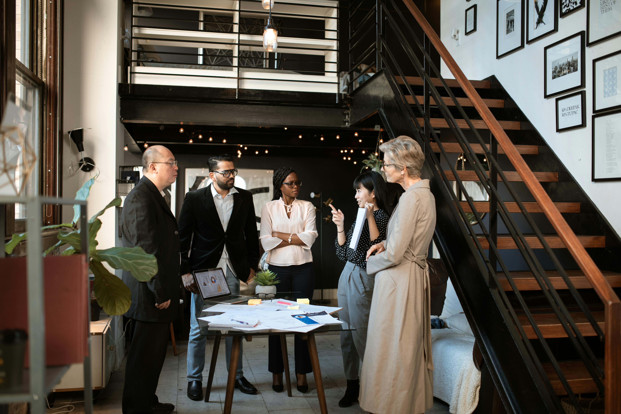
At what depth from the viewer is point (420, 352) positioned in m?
2.56

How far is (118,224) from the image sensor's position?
15.1 feet

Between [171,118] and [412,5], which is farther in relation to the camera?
[171,118]

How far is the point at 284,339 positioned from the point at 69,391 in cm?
187

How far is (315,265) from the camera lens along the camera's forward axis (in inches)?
321

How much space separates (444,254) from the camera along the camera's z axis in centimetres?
300

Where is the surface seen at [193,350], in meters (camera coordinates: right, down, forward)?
(-0.95, 1.16, 3.56)

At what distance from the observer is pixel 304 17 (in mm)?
4992

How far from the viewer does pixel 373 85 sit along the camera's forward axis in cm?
420

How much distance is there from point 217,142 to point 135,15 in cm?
199

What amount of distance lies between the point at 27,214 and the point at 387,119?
3234 mm

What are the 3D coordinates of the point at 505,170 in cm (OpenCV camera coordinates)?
(181, -34, 409)

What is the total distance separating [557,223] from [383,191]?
1.53 meters

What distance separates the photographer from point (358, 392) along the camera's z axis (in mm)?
3506

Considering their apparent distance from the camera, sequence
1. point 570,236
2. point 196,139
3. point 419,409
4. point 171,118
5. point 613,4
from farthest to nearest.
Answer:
point 196,139, point 171,118, point 613,4, point 419,409, point 570,236

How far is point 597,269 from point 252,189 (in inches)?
256

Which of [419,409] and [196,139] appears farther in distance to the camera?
[196,139]

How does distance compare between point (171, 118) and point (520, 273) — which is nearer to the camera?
point (520, 273)

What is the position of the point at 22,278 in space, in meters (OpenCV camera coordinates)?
(-0.76, 0.19, 1.17)

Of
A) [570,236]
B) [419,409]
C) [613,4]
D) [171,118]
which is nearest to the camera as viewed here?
[570,236]

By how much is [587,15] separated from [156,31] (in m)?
4.26

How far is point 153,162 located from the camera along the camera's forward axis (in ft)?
9.49

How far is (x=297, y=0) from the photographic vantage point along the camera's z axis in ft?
20.5
